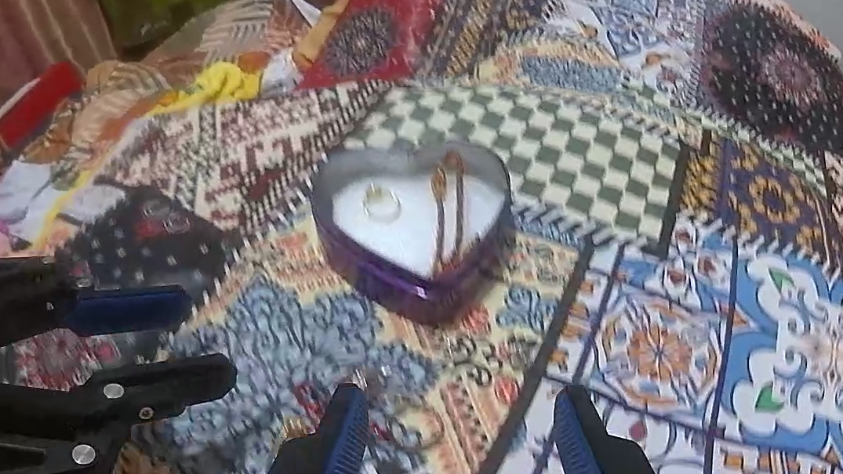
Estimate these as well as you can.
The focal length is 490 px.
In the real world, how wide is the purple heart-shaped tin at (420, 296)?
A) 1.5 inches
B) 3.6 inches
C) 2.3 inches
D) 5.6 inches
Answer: B)
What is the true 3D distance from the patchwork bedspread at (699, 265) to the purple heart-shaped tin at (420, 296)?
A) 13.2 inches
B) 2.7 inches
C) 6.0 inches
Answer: C)
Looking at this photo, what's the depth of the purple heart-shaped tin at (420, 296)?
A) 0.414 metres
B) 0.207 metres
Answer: B)
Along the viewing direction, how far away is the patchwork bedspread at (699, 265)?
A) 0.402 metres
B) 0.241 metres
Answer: B)
